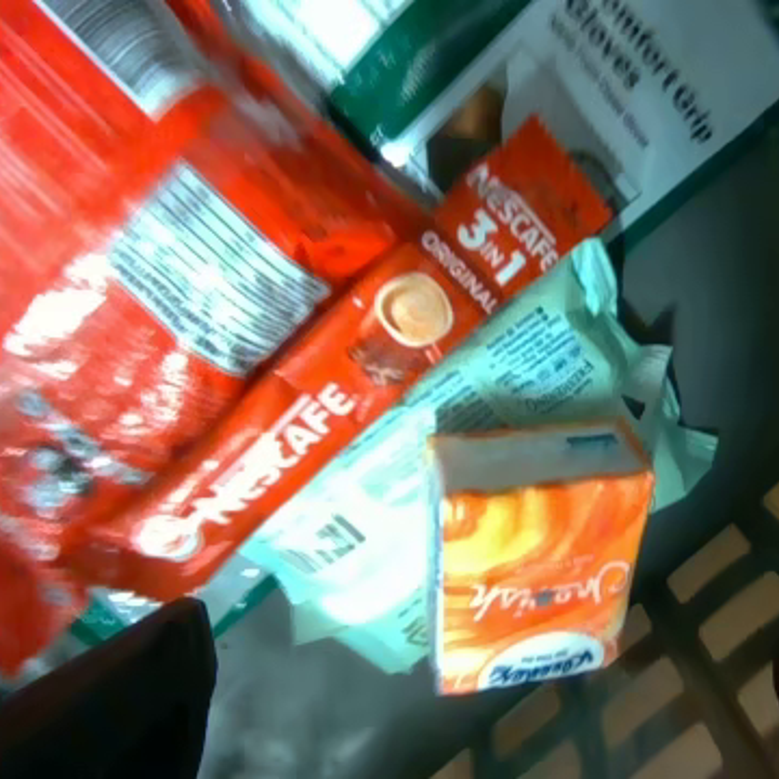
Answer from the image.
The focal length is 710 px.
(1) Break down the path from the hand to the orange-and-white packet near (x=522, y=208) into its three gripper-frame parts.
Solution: 0.3 inches to the right, 1.5 inches up, 3.8 inches forward
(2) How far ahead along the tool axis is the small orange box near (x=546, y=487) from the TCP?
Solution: 2.4 inches
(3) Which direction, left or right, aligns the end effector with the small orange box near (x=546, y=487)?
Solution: right
